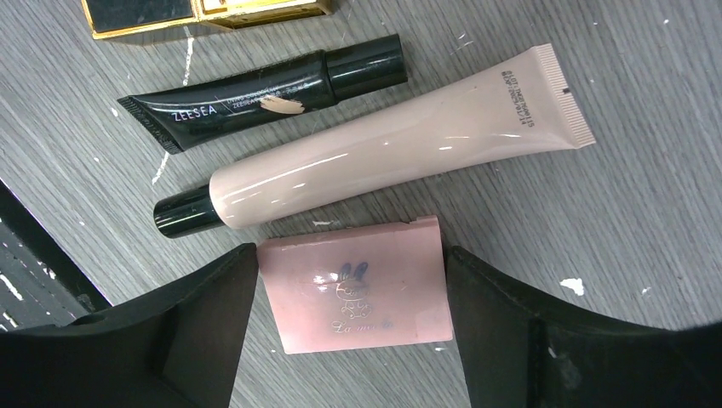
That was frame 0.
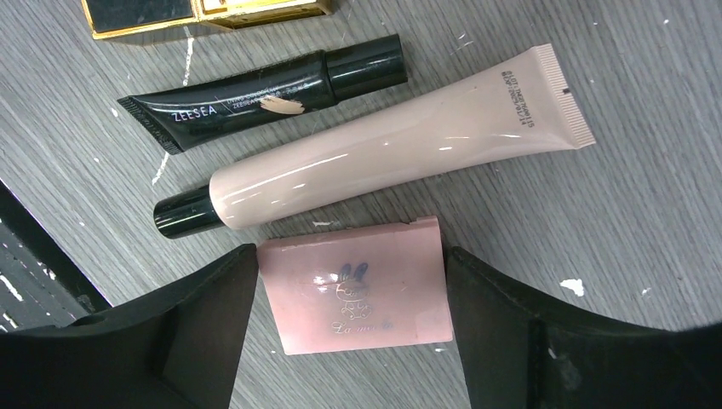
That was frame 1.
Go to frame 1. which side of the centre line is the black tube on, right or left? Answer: left
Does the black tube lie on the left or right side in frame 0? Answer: left
